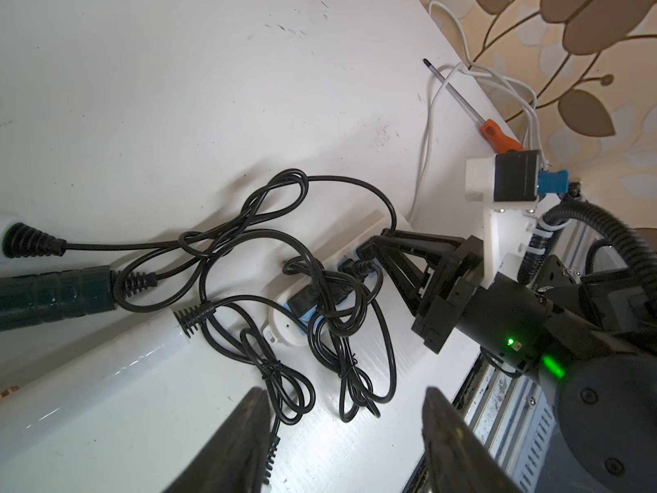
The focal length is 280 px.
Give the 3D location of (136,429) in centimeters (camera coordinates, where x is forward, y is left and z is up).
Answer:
(21.9, 14.5, -13.0)

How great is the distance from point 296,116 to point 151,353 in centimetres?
27.8

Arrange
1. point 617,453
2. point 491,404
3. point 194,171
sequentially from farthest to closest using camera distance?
point 491,404, point 194,171, point 617,453

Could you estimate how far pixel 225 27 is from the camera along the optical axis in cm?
34.3

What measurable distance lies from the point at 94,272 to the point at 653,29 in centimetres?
76.6

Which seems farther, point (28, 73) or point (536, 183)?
point (28, 73)

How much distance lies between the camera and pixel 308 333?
26.3cm

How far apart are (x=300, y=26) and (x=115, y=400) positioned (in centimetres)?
45.2

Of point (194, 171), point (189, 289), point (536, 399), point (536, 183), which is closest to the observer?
point (536, 183)

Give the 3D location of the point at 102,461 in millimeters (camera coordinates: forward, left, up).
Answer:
(208, 161, -144)

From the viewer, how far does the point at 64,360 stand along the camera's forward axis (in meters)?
0.215

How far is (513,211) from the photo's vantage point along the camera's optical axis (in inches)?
7.77

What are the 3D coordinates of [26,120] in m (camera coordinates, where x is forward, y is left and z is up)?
(0.247, 0.253, 0.099)

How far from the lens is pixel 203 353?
246 millimetres

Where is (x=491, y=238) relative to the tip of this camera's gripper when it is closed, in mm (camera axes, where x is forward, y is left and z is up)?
(103, -116, 56)

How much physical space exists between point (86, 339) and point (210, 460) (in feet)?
0.728

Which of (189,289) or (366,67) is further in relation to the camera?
(366,67)

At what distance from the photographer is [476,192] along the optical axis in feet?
0.672

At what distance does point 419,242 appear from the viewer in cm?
25.0

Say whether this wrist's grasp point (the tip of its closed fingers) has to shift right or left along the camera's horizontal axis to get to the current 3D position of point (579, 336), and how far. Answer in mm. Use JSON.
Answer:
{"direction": "right", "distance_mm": 139}

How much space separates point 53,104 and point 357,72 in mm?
345

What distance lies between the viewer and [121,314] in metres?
0.233

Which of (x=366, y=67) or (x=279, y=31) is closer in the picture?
(x=279, y=31)

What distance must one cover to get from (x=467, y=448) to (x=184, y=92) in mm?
362

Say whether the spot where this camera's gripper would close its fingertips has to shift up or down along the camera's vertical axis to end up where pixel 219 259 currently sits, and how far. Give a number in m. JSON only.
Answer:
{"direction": "up", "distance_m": 0.038}

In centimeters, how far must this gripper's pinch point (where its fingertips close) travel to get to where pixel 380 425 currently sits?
23.0

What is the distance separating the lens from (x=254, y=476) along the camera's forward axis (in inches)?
3.30
